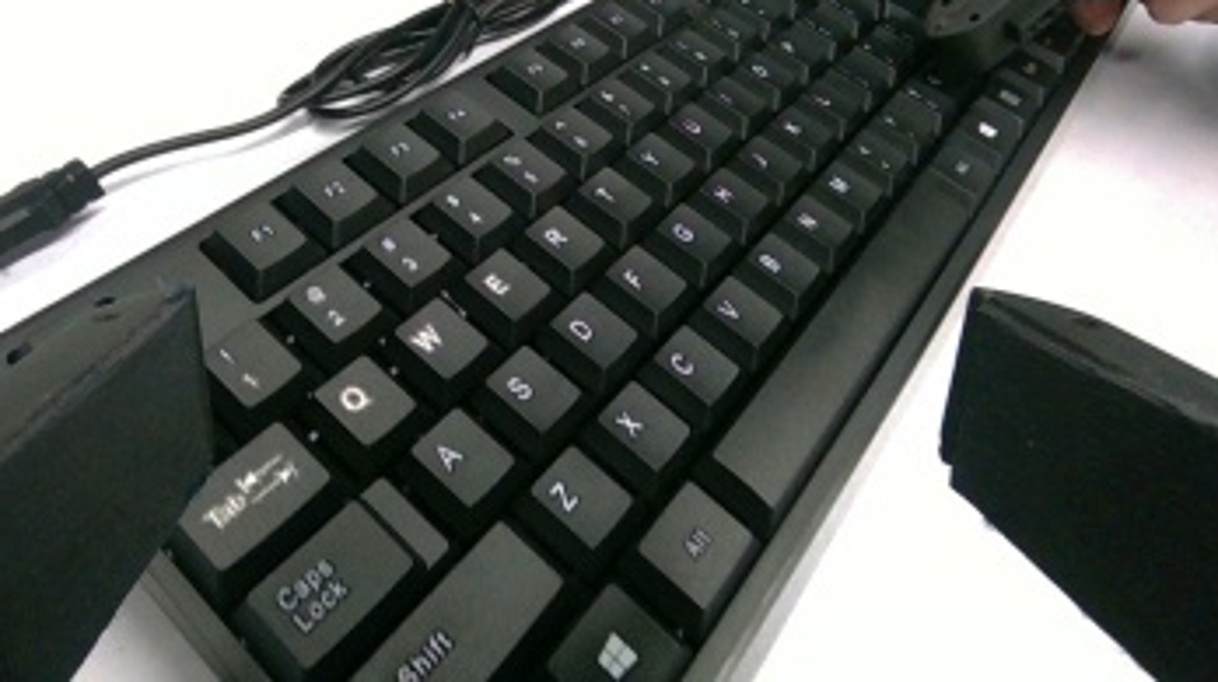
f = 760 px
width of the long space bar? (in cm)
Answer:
1.6 centimeters
